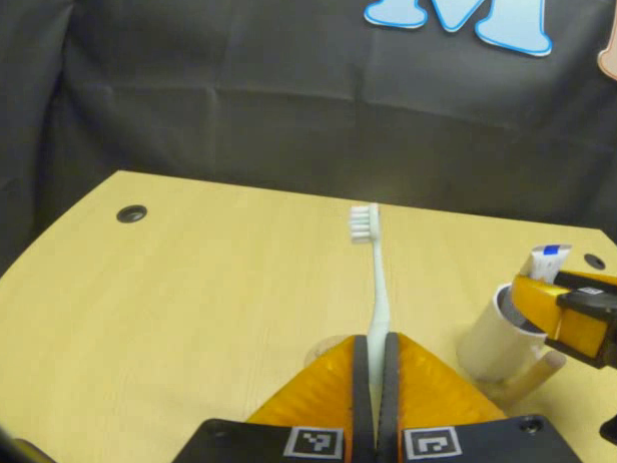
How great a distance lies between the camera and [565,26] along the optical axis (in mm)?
419

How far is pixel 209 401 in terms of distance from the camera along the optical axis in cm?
27.3

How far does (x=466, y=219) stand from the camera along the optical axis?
2.068 feet

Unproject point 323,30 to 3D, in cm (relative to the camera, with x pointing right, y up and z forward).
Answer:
(0.7, 48.9, 56.9)

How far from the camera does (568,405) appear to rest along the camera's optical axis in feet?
0.770

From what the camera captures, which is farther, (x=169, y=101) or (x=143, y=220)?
(x=169, y=101)

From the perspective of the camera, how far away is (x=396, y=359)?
0.362ft

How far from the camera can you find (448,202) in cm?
74.4

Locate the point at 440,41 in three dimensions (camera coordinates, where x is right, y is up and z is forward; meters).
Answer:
(0.265, 0.471, 0.539)

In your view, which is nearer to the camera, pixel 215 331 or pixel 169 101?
pixel 215 331

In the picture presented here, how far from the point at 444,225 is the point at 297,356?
426mm

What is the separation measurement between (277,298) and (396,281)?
174mm

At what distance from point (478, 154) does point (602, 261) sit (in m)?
0.436

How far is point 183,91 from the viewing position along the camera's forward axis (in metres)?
0.681

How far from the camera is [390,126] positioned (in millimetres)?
667

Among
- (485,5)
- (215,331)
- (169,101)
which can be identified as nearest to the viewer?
(215,331)

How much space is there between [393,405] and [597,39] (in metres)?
0.961

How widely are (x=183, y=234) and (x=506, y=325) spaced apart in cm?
48.0

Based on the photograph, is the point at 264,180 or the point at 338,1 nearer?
the point at 338,1

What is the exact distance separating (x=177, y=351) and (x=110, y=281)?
0.558 feet

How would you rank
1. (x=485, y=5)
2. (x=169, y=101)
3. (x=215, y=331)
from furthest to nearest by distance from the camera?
(x=169, y=101) → (x=485, y=5) → (x=215, y=331)

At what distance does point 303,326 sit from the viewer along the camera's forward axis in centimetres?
37.4

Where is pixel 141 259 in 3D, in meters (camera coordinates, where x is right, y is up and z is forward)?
(-0.259, -0.051, 0.445)
